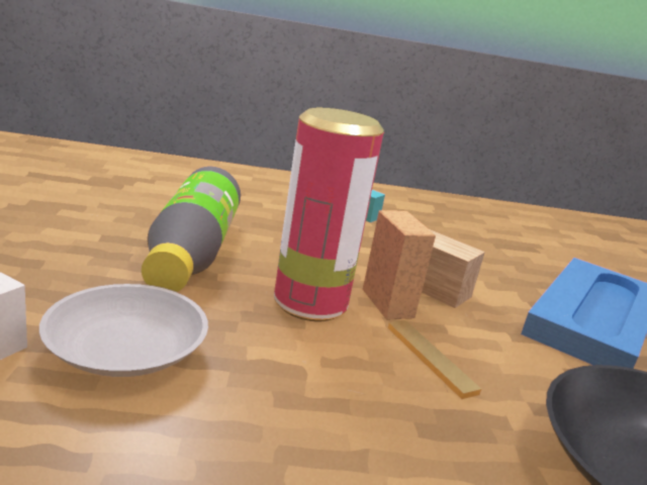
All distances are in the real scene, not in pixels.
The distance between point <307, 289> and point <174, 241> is 9 centimetres.
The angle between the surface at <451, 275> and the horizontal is 90 degrees.
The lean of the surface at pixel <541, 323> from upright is 1 degree.
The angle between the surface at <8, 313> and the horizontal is 90 degrees.
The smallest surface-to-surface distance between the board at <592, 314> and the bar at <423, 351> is 8 centimetres.
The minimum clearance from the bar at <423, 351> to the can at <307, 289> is 3 centimetres.
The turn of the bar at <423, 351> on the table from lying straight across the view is 62 degrees.
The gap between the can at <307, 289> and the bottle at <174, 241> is 5 centimetres.
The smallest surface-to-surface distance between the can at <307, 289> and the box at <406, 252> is 2 centimetres.
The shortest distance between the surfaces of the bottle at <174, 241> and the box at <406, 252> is 11 centimetres.
